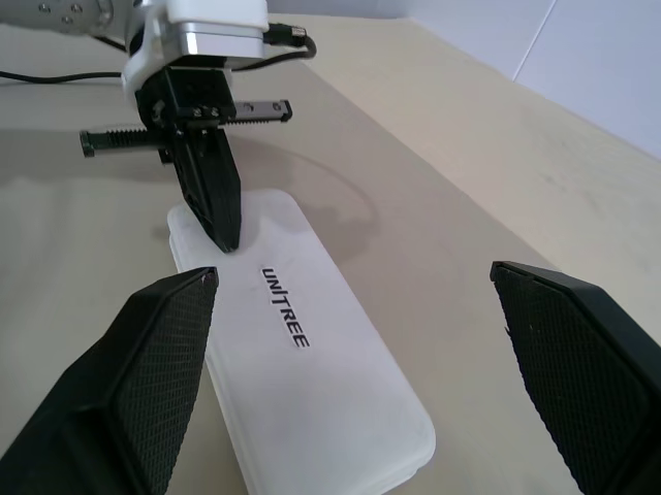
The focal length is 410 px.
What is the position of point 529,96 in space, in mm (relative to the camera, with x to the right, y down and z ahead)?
(350, -259, 692)

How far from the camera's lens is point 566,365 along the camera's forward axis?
2.83 inches

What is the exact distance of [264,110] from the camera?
9.42 inches

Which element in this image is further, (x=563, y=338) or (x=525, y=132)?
(x=525, y=132)

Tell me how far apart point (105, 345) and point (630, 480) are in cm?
8.2

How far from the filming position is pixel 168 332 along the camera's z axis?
0.238ft

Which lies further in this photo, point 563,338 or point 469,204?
point 469,204

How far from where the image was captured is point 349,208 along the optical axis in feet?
1.135

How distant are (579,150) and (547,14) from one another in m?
0.234

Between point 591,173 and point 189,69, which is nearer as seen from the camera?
point 189,69

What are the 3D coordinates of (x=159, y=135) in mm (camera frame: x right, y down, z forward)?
(-94, -64, 232)

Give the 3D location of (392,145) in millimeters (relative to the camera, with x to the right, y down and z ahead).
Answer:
(76, -113, 453)

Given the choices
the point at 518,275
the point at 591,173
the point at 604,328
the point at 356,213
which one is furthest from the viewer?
the point at 591,173

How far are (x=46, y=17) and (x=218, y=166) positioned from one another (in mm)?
137

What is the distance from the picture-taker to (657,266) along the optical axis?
39.6 cm

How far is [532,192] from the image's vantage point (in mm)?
450

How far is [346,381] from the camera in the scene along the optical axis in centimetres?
20.2

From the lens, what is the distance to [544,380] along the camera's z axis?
7.8cm

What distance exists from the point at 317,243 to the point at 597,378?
0.210m

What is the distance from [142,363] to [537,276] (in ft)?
0.251

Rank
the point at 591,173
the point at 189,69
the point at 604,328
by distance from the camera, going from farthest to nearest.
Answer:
the point at 591,173 > the point at 189,69 > the point at 604,328

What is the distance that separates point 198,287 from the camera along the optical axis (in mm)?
91

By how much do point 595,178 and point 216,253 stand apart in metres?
0.493
